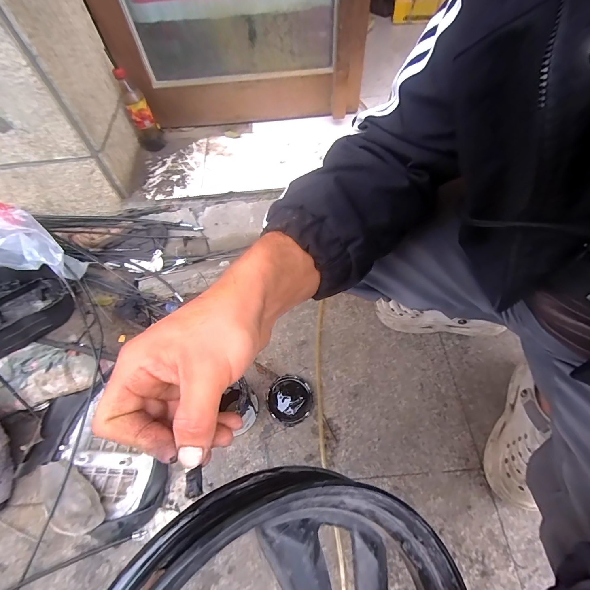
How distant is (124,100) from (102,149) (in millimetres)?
200

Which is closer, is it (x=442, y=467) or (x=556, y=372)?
(x=556, y=372)

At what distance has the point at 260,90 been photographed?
37.98 inches

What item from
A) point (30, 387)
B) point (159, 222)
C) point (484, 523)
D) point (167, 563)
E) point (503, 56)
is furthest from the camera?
point (159, 222)

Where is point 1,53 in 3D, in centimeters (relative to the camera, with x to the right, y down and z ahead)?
(-51.9, -42.8, 56.4)

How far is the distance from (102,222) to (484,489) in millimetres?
1047

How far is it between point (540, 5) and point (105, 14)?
100.8cm

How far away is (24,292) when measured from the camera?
758 millimetres

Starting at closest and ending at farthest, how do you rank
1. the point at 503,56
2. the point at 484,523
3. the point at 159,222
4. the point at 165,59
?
the point at 503,56, the point at 484,523, the point at 159,222, the point at 165,59

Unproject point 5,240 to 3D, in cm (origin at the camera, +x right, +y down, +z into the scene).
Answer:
(-61.6, -11.7, 67.8)

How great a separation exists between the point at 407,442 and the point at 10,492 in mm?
760

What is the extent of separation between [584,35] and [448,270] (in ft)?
1.050

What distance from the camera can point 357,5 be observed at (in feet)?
2.593

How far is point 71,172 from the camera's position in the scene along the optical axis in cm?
78.1

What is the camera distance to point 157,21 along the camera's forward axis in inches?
32.58

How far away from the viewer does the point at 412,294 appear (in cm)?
46.2

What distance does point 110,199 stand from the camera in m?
0.858

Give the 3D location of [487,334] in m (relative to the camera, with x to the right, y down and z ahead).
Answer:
(0.415, 0.085, 0.687)

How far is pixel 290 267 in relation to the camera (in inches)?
9.83

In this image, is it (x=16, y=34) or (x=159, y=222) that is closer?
(x=16, y=34)

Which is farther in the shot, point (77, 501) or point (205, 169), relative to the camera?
point (205, 169)

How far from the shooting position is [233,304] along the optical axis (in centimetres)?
21.0

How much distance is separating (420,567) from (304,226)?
10.53 inches
